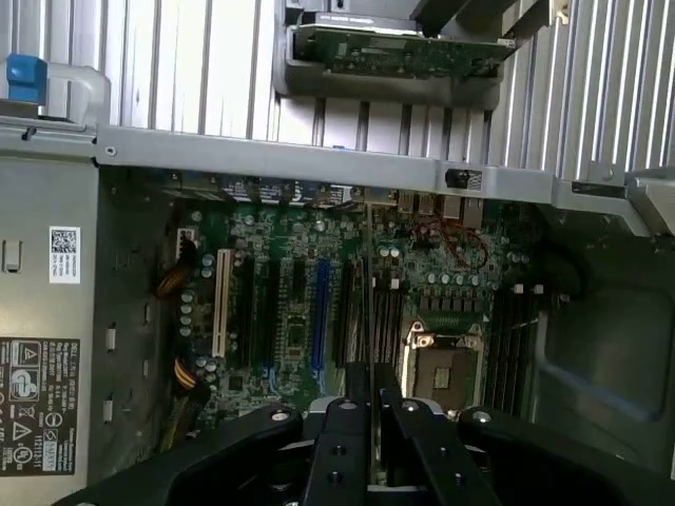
<question>What distance separates the spot at (223, 109) from the spot at (64, 449)?
(a) 489 mm
(b) 269 mm
(c) 148 mm</question>
<answer>(b) 269 mm</answer>
<question>Work out how far the spot at (427, 85) is from the camera's viewpoint.
(a) 667 mm
(b) 363 mm</question>
<answer>(b) 363 mm</answer>
<question>What's farther from the viewpoint: the spot at (33, 198) or the spot at (126, 175)?
(a) the spot at (33, 198)
(b) the spot at (126, 175)</question>
<answer>(b) the spot at (126, 175)</answer>
